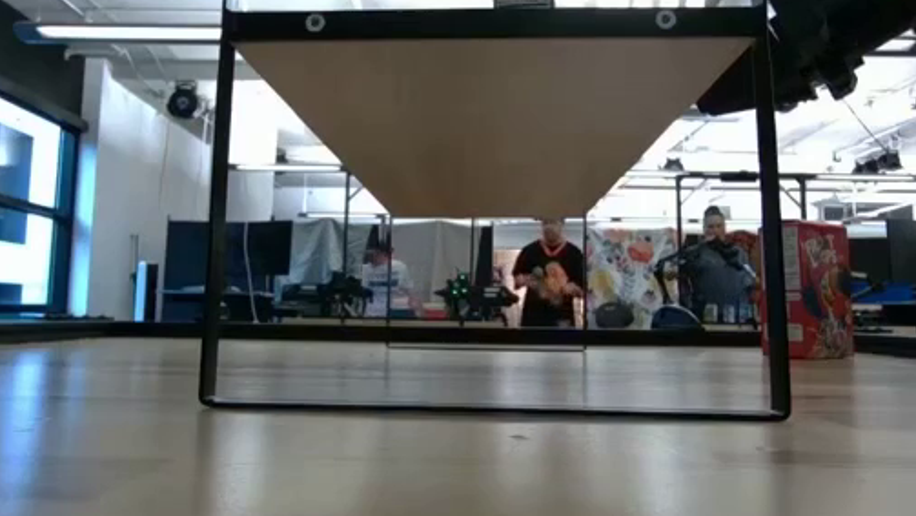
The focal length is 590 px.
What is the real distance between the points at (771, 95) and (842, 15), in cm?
7.7
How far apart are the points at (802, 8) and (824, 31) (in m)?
0.02
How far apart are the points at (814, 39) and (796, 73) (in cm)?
4.9
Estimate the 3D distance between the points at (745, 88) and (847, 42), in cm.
6.6
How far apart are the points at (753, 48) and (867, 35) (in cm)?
6.9
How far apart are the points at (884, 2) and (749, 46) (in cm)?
8.0
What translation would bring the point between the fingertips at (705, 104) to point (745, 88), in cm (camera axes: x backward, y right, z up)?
4.2, 1.2, 0.1
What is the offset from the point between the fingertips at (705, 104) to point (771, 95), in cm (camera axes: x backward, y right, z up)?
1.6, 4.4, 0.3
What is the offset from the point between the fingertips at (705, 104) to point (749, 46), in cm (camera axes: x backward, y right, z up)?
4.9, 1.1, 3.0
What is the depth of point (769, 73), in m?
0.42
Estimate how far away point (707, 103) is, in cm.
46.5
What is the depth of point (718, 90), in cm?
45.7
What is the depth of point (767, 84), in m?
0.43
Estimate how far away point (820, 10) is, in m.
0.35
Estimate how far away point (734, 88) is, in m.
0.45
